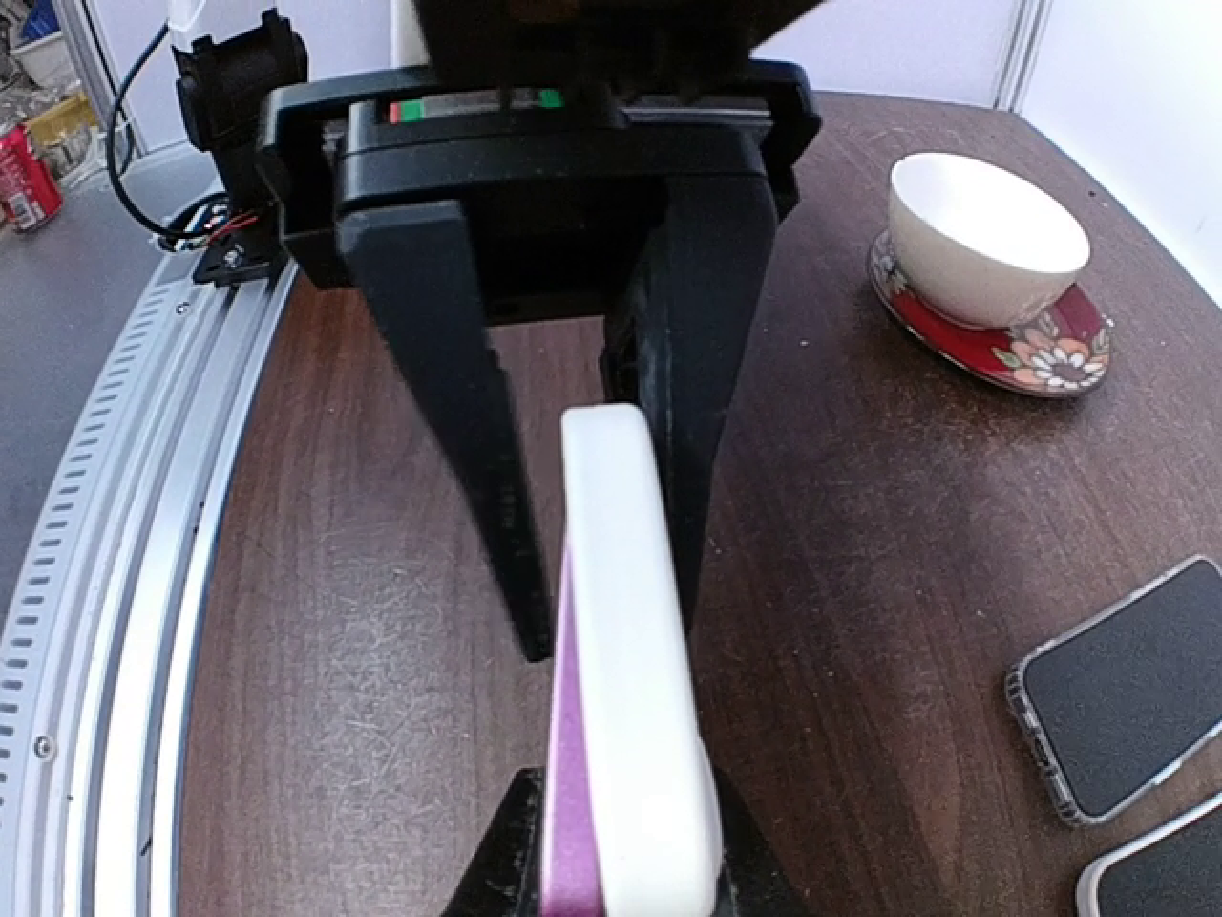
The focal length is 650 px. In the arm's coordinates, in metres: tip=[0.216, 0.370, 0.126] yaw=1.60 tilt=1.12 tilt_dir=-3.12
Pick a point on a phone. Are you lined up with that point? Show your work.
Phone: pixel (1114, 702)
Where the gripper would land, going straight down: (631, 801)
Error right in the image ≈ 0.191 m
Error up in the image ≈ 0.029 m
Image right, in the arm's axes = (cos(yaw), sin(yaw)) = (cos(1.60), sin(1.60)) = (-0.029, 1.000)
Image up, in the arm's axes = (-sin(yaw), cos(yaw)) = (-1.000, -0.029)
Move = error right × image right + error up × image up = 0.191 × (-0.029, 1.000) + 0.029 × (-1.000, -0.029) = (-0.035, 0.190) m
Goal = tip + move = (0.216, 0.370) + (-0.035, 0.190) = (0.181, 0.560) m
Length of the move = √((-0.035)² + 0.190²) = 0.193 m
Lined up (within 0.02 m)? 0.193 ≥ 0.02, so no
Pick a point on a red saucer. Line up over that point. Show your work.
Red saucer: pixel (1054, 354)
Where the gripper would land, going straight down: (631, 801)
Error right in the image ≈ 0.248 m
Error up in the image ≈ 0.224 m
Image right, in the arm's axes = (cos(yaw), sin(yaw)) = (cos(1.60), sin(1.60)) = (-0.029, 1.000)
Image up, in the arm's axes = (-sin(yaw), cos(yaw)) = (-1.000, -0.029)
Move = error right × image right + error up × image up = 0.248 × (-0.029, 1.000) + 0.224 × (-1.000, -0.029) = (-0.231, 0.242) m
Goal = tip + move = (0.216, 0.370) + (-0.231, 0.242) = (-0.015, 0.612) m
Length of the move = √((-0.231)² + 0.242²) = 0.335 m
Lined up to begin with (within 0.02 m)? 0.335 ≥ 0.02, so no
